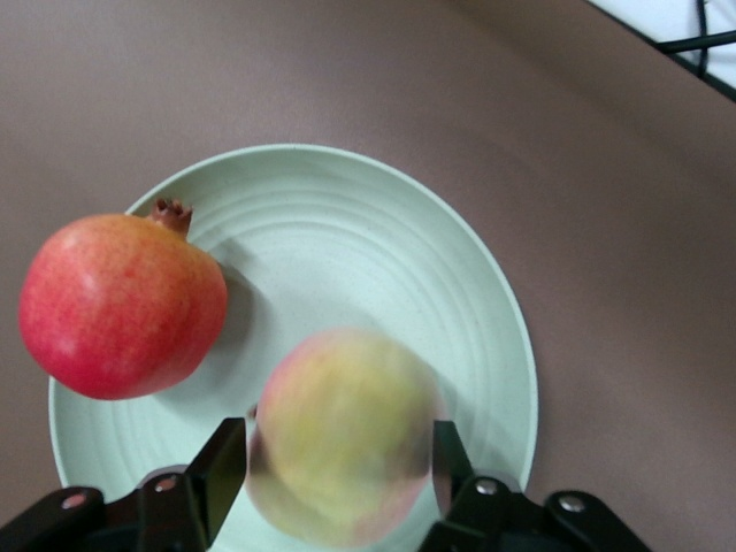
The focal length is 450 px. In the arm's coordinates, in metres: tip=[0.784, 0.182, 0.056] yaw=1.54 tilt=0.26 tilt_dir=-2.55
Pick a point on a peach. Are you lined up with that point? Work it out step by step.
Peach: pixel (345, 430)
Going straight down, the gripper lands at: (341, 439)
Error right in the image ≈ 0.007 m
Error up in the image ≈ 0.009 m
Image right, in the arm's axes = (cos(yaw), sin(yaw)) = (cos(1.54), sin(1.54)) = (0.031, 1.000)
Image up, in the arm's axes = (-sin(yaw), cos(yaw)) = (-1.000, 0.031)
Move = error right × image right + error up × image up = 0.007 × (0.031, 1.000) + 0.009 × (-1.000, 0.031) = (-0.009, 0.007) m
New position = tip + move = (0.784, 0.182) + (-0.009, 0.007) = (0.775, 0.189) m
Length of the move = √((-0.009)² + 0.007²) = 0.011 m
Lined up (within 0.02 m)? 0.011 < 0.02, so yes
